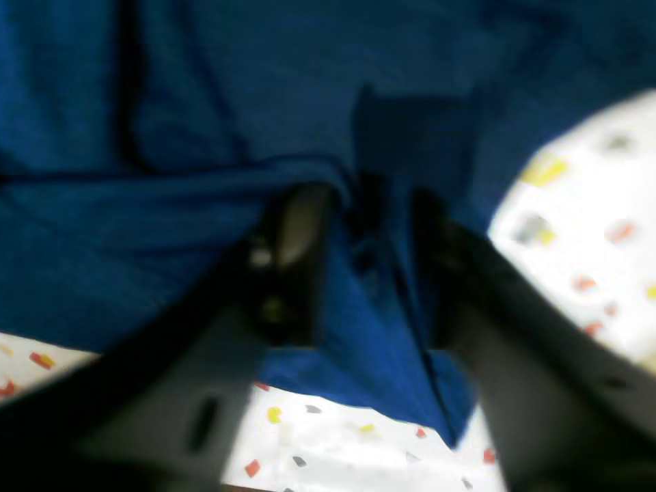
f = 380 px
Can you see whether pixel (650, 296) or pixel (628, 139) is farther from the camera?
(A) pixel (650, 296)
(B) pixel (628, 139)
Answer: A
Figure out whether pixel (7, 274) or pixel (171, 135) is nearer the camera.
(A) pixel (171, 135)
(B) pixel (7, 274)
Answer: A
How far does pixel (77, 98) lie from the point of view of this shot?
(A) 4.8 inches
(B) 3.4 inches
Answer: A
